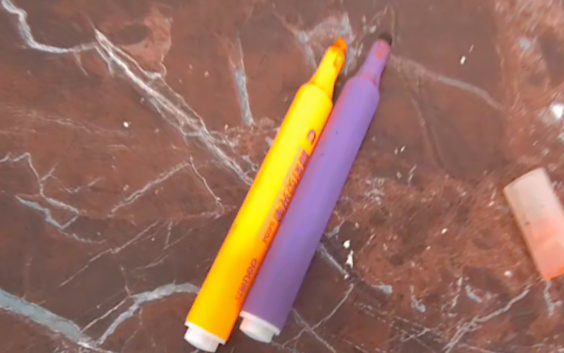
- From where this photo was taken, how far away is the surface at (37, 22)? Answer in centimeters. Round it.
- 22cm.
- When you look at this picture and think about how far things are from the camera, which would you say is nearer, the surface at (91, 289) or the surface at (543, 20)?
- The surface at (91, 289) is closest.
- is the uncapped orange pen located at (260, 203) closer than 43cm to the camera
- Yes.
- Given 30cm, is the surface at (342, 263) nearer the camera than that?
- Yes.
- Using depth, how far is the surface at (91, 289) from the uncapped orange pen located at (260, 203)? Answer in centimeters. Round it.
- Roughly 7cm.
